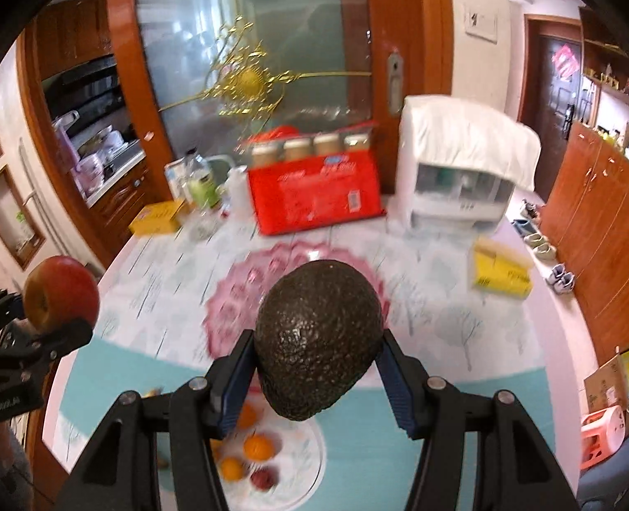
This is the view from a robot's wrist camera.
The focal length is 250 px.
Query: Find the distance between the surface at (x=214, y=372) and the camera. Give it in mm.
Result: 78 millimeters.
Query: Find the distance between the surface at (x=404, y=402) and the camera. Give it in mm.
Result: 68 millimeters.
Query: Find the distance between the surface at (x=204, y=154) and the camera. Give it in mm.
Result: 670 millimeters.
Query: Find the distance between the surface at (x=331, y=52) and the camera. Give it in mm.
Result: 452 millimeters.
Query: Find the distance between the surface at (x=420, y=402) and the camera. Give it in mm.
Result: 63 millimeters.
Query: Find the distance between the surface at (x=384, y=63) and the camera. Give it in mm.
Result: 433 millimeters.
